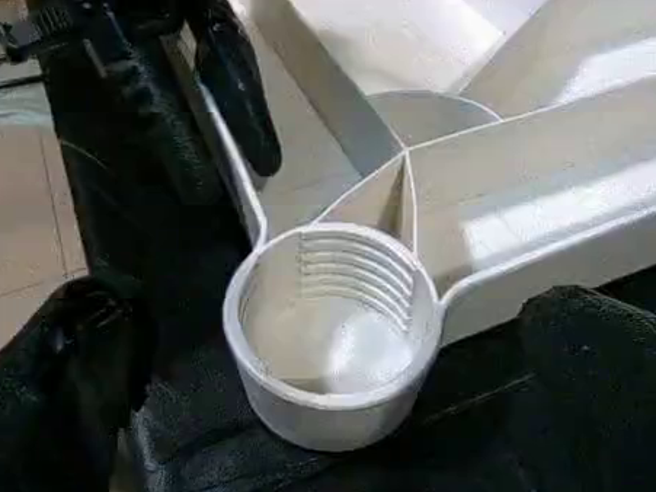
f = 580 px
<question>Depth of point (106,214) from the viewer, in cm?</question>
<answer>Roughly 24.3 centimetres.</answer>
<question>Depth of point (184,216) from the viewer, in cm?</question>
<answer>Roughly 24.8 centimetres.</answer>
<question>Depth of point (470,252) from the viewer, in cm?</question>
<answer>Roughly 21.3 centimetres.</answer>
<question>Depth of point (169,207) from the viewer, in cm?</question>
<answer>Roughly 25.0 centimetres.</answer>
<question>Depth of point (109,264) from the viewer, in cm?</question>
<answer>Roughly 22.5 centimetres.</answer>
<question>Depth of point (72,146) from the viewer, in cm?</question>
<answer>Roughly 26.7 centimetres.</answer>
